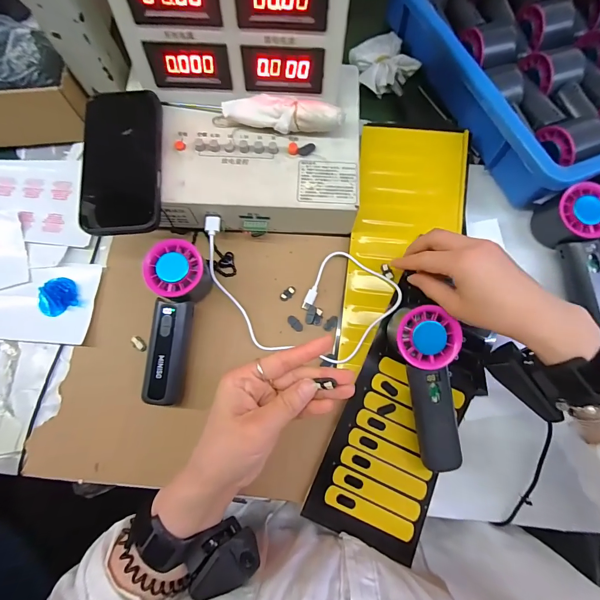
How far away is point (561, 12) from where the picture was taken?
0.53 meters

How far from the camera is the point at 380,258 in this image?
0.38 meters

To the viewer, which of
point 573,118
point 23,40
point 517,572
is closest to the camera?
point 517,572

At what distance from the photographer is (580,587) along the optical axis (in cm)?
24.6

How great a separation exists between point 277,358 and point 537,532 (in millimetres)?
351

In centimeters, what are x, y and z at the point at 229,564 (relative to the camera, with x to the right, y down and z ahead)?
(-5.1, 19.2, 25.0)

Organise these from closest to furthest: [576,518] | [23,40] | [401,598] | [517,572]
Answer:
[401,598] → [517,572] → [576,518] → [23,40]

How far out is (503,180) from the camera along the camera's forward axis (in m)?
0.40

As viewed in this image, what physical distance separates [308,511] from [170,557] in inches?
5.05

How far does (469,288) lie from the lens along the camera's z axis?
28.0cm

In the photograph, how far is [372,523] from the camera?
33.2 cm

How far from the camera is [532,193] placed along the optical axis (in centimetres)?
38.2

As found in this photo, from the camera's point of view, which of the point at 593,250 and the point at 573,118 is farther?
the point at 573,118

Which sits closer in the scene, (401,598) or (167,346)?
(401,598)

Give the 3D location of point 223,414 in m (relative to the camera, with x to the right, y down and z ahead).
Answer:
(-0.053, 0.080, 0.240)

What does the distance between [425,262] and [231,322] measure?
21.1cm

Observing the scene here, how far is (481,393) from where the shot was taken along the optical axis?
0.35 meters

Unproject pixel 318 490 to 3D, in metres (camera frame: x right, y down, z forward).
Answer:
(0.018, 0.184, 0.332)

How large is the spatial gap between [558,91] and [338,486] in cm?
69.7

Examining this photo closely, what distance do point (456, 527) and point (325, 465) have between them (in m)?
0.17

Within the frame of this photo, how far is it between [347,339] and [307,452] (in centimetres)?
11.9

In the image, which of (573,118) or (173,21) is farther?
(573,118)

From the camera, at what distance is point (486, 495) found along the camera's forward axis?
1.126 ft
